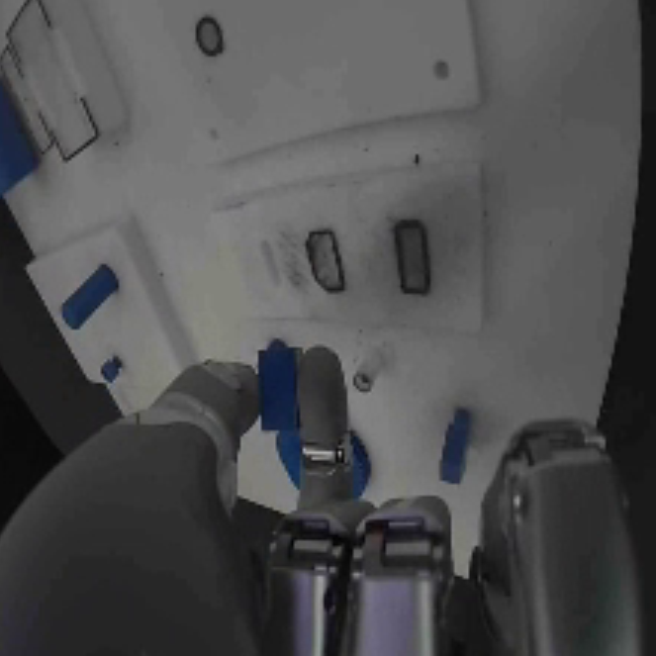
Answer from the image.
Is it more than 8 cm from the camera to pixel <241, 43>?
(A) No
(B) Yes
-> (B)
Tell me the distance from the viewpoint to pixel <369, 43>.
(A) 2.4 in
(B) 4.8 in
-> (B)
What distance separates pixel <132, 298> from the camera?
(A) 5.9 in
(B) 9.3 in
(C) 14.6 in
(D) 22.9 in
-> (B)
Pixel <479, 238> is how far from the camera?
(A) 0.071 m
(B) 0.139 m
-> (B)
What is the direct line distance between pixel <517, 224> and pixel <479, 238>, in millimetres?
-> 15 mm
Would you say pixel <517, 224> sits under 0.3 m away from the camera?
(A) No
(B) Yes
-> (B)
